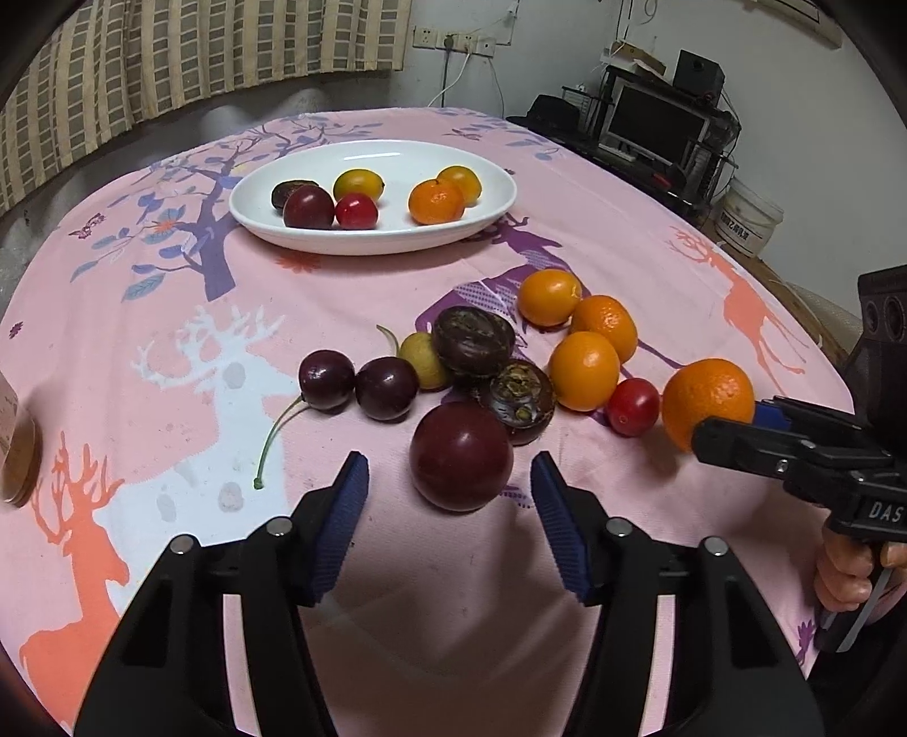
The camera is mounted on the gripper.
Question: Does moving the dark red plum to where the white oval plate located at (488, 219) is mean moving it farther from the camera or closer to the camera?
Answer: farther

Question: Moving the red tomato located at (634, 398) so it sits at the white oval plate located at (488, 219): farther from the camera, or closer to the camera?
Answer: farther

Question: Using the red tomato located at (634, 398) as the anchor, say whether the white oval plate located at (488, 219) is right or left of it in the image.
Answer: left

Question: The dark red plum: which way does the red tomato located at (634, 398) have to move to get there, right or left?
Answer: left

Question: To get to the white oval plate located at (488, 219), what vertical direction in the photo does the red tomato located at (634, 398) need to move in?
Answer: up

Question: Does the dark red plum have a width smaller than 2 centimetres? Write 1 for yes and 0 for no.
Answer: 0

